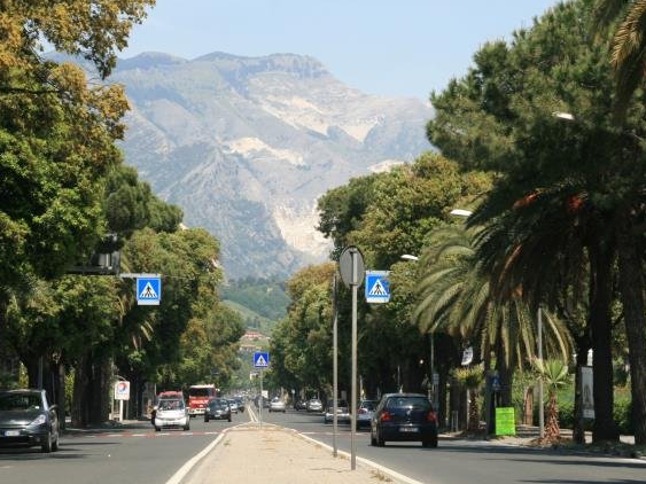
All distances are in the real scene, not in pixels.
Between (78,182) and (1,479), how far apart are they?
15006 mm

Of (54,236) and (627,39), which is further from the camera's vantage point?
(54,236)

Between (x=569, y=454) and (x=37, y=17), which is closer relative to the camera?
(x=37, y=17)

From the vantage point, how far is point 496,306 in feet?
178

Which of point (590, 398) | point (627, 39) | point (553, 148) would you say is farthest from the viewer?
point (590, 398)

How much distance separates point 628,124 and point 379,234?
133 ft

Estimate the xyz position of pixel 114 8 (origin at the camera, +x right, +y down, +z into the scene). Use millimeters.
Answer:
(-4995, -5585, 33357)

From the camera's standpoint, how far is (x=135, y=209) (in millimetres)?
69872

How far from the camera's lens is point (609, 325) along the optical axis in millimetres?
44603

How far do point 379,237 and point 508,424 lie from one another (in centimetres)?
1970

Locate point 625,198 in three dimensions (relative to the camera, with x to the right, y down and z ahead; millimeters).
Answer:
(8110, -1150, 37640)

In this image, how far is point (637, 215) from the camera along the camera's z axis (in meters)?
41.8

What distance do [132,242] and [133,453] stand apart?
42135 millimetres

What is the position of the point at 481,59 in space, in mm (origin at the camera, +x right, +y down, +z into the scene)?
(4769, -5514, 42317)

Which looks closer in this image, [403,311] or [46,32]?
[46,32]

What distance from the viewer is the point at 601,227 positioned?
1670 inches

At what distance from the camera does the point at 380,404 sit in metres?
45.1

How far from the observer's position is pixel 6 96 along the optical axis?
105 feet

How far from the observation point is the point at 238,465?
2751 centimetres

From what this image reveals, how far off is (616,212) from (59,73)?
1691 cm

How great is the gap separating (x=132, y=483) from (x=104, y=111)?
13.5m

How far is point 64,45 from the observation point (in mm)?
32560

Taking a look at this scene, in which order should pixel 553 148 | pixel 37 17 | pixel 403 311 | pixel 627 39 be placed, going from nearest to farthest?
pixel 627 39 → pixel 37 17 → pixel 553 148 → pixel 403 311
